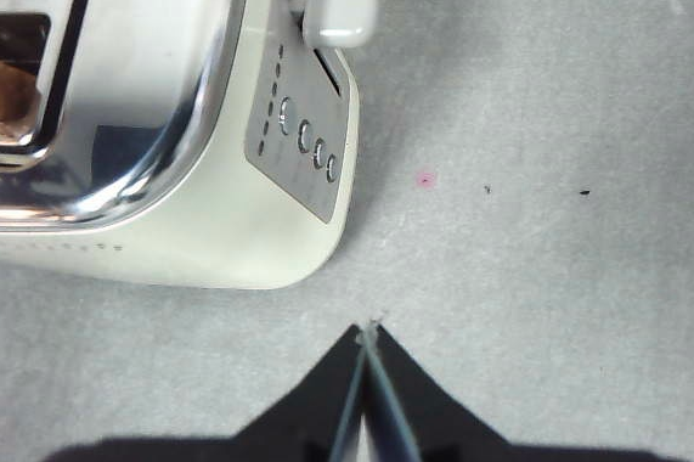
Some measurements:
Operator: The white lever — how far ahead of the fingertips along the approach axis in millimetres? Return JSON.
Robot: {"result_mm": 113}
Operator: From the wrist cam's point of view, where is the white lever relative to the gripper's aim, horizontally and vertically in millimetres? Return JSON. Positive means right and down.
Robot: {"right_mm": -13, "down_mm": -75}
